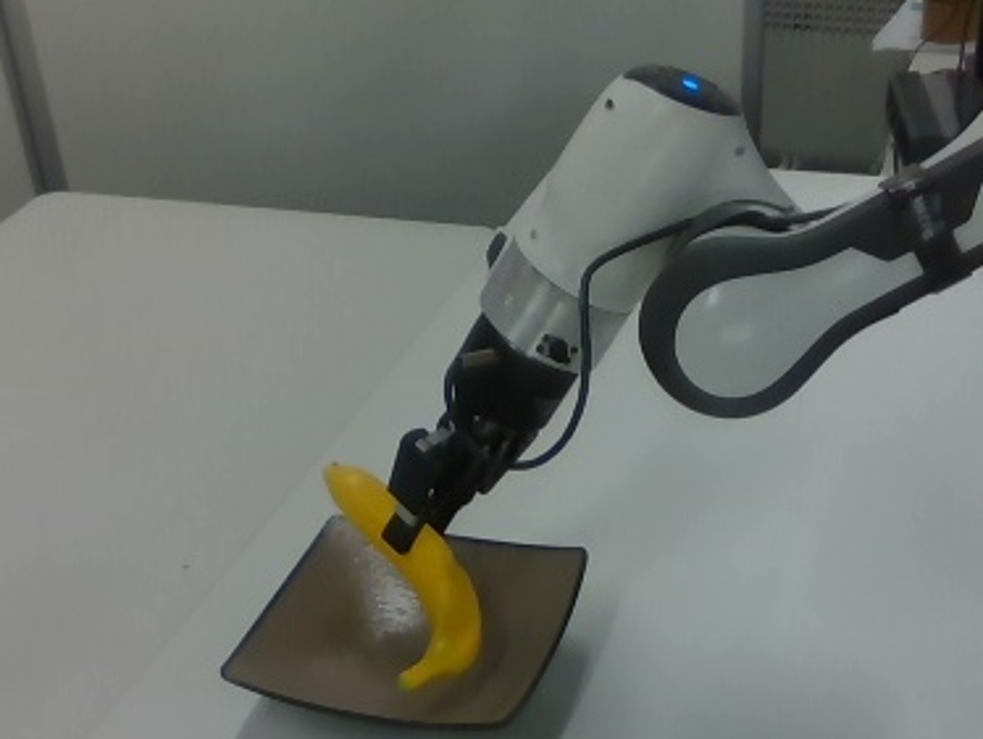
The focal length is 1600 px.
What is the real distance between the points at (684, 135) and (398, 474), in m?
0.28
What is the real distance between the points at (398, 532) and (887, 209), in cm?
39.5
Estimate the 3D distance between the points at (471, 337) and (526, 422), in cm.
6.4
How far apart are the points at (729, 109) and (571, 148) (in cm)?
9.4
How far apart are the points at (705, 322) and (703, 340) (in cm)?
1.0
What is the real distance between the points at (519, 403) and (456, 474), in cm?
7.2
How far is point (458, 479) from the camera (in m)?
1.05
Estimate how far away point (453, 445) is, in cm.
103.0
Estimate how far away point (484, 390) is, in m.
1.01
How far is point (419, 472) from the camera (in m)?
1.02
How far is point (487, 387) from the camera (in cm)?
101.0
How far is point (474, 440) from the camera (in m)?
1.04
